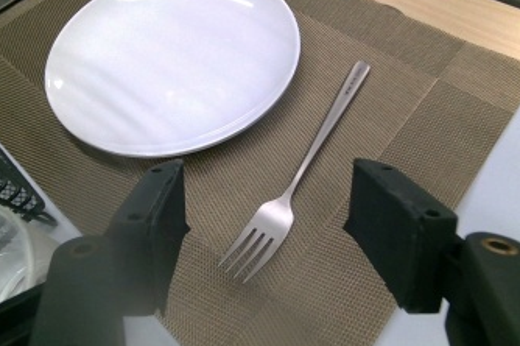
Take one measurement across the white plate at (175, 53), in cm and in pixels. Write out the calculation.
Real size ≈ 19.5 cm
Edges: (45, 67), (295, 67)
Apparent size = 295 - 45 = 250 px
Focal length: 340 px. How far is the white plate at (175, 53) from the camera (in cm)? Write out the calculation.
Depth = focal length * real size / apparent size = 340 * 19.5 / 250 = 26.5 cm
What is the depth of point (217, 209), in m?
0.217
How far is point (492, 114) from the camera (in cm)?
23.4
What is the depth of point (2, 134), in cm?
26.4
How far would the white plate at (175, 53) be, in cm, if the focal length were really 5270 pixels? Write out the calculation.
Depth = focal length * real size / apparent size = 5270 * 19.5 / 250 = 411.1 cm
